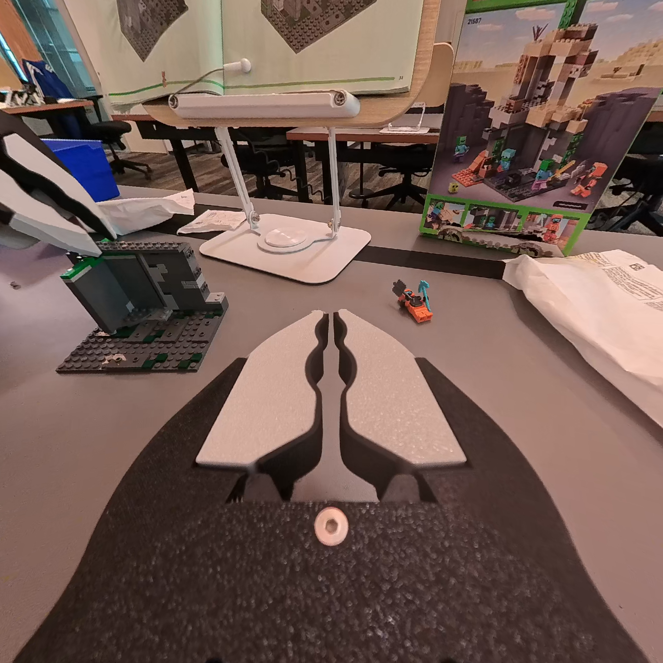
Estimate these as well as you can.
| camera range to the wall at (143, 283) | 0.280 m |
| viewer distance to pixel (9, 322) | 0.306 m |
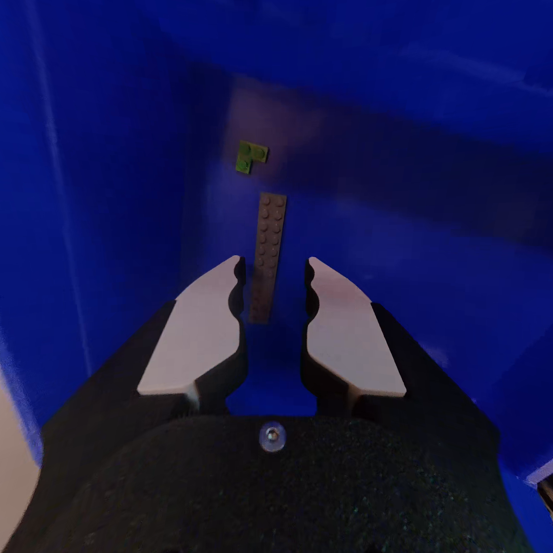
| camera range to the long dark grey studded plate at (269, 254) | 0.156 m |
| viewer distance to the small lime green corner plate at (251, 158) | 0.132 m |
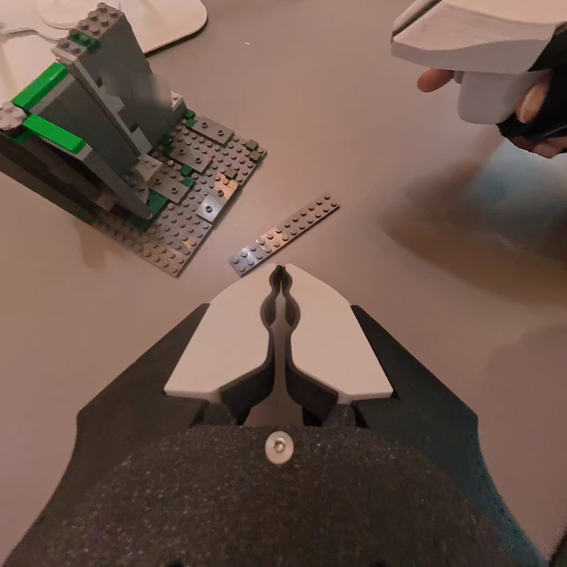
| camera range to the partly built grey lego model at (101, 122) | 0.155 m |
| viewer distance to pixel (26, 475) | 0.143 m |
